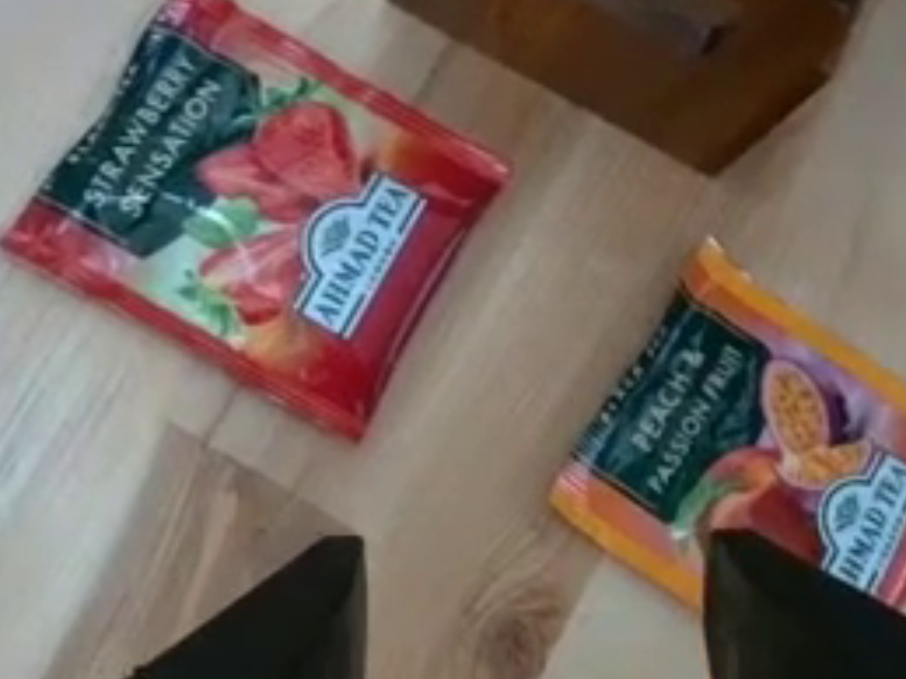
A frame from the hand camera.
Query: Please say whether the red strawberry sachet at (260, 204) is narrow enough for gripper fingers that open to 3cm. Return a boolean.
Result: False
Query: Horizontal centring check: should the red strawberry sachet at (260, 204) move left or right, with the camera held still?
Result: right
